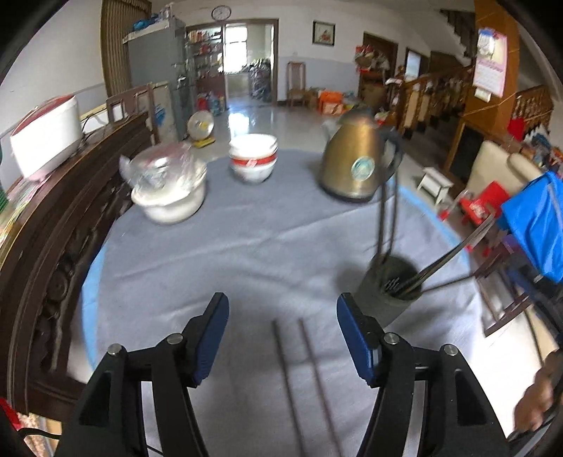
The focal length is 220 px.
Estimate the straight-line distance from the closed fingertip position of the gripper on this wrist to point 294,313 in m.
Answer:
0.193

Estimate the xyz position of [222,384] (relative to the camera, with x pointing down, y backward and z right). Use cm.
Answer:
(18.7, -22.9, -7.6)

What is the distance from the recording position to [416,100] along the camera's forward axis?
2115 millimetres

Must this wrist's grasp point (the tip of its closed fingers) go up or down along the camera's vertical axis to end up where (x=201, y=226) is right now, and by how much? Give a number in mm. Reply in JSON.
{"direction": "up", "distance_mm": 65}

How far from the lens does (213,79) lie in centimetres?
314.1

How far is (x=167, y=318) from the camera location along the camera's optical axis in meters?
0.290

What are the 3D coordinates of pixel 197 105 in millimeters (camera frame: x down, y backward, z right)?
(-2365, -3032, -1455)

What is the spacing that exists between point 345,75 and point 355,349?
16.675 ft

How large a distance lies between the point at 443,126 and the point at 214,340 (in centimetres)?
358.1

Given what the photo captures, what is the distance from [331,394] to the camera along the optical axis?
222mm

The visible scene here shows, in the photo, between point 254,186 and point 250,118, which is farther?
point 250,118

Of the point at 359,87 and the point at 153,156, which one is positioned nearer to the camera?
the point at 153,156

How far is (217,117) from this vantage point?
3.282 meters

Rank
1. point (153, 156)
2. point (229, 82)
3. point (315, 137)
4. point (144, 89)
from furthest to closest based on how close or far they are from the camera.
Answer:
point (229, 82), point (315, 137), point (144, 89), point (153, 156)

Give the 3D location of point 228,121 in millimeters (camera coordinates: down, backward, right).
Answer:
(-1953, -3060, -858)

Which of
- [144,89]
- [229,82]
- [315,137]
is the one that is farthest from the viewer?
[229,82]

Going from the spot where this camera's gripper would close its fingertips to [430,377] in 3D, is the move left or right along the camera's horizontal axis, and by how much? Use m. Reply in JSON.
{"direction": "right", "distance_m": 0.056}

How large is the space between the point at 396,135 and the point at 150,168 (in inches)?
21.52

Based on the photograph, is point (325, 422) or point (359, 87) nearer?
point (325, 422)

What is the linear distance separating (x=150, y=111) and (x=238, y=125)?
6.657 feet

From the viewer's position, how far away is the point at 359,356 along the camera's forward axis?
7.5 cm

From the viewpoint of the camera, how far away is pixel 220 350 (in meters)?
0.264

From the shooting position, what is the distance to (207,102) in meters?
3.184

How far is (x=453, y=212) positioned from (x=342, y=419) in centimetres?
200.7

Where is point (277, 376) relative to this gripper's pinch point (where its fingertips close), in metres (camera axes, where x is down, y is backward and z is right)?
(0.142, -0.111, -0.004)

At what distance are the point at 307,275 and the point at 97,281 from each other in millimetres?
421

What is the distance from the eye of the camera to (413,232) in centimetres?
43.5
